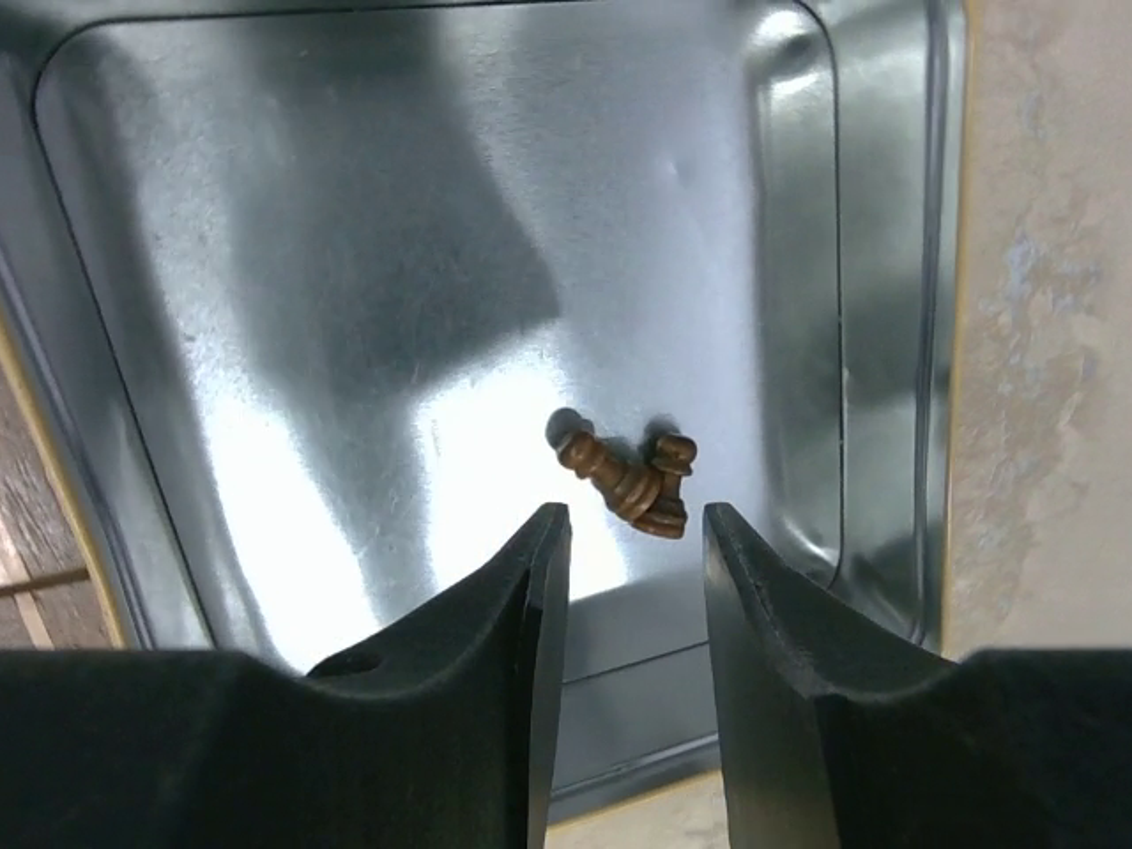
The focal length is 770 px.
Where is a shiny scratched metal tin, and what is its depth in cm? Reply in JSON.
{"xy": [372, 230], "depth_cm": 17.6}
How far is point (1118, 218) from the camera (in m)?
0.251
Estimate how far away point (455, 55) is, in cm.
17.0
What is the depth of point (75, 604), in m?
0.159
